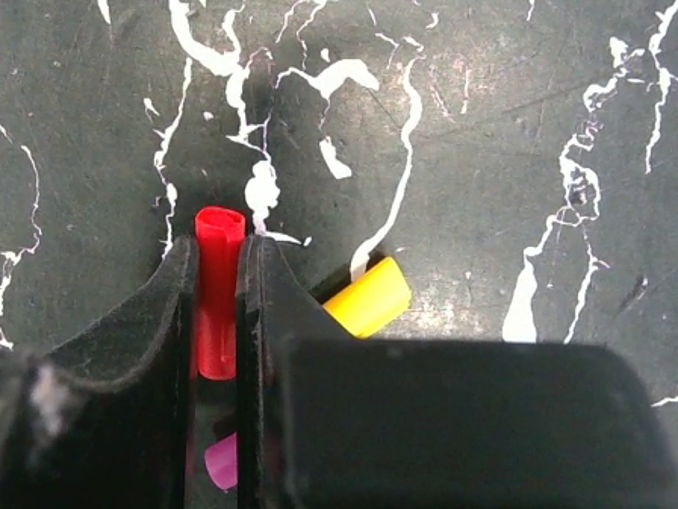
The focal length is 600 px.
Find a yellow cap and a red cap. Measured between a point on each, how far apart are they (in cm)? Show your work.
Yellow cap: pixel (373, 300), depth ≈ 14.2 cm
Red cap: pixel (218, 224), depth ≈ 14.4 cm
Difference across the image ≈ 4.1 cm
Depth difference = 14.4 - 14.2 = 0.2 cm
Straight-line distance = sqrt(difference across the image^2 + depth difference^2) = sqrt(4.1^2 + 0.2^2) = 4.1 cm
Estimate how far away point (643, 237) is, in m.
0.149
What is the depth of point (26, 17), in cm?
14.7
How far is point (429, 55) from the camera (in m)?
0.145
